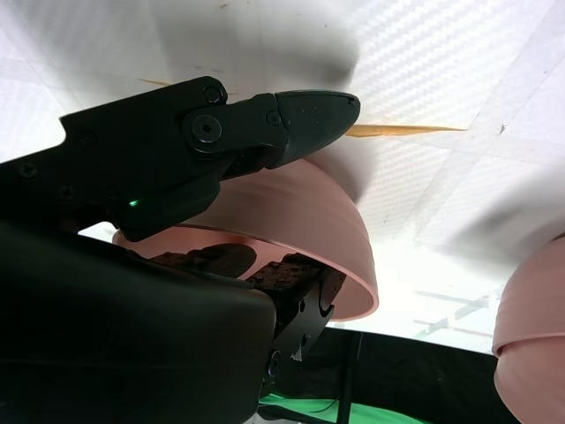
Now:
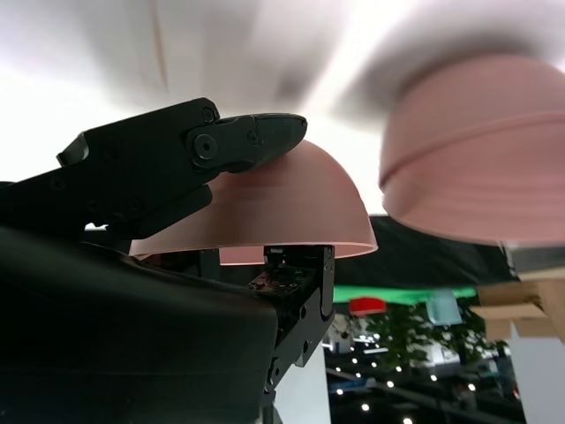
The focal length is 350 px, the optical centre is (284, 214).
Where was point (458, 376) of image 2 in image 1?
out of view
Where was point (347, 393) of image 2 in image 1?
out of view
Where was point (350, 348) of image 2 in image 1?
out of view
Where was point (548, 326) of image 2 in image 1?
out of view
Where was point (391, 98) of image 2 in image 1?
[517, 243]
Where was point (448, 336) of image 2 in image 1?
out of view
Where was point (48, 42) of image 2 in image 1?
hidden
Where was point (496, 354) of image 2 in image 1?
out of view
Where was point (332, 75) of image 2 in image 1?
[444, 213]
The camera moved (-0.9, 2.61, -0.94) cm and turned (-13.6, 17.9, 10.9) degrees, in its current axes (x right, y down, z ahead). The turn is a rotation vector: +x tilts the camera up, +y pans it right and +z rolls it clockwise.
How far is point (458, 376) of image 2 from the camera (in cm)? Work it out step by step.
In image 1: out of view, so can't triangulate
Depth by eye: about 430.9 cm
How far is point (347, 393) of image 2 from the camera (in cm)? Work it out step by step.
In image 1: out of view, so can't triangulate
Depth by eye: about 474.3 cm
